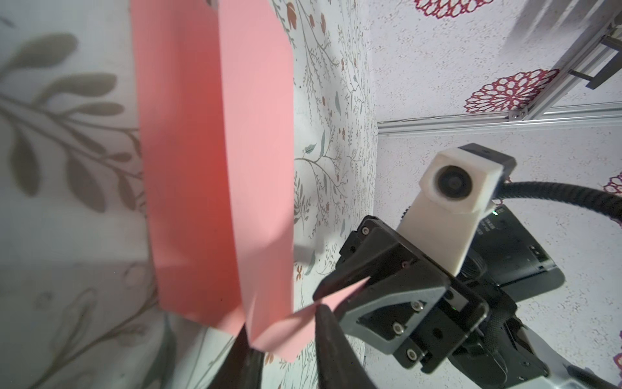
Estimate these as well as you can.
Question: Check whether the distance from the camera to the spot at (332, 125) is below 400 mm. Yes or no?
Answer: yes

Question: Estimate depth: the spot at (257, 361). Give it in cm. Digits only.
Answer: 7.2

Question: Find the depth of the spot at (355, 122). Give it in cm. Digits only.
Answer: 36.9

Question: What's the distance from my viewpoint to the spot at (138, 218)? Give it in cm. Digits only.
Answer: 6.6

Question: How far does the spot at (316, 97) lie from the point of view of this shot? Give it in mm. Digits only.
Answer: 197

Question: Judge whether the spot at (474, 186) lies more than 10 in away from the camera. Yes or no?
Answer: no

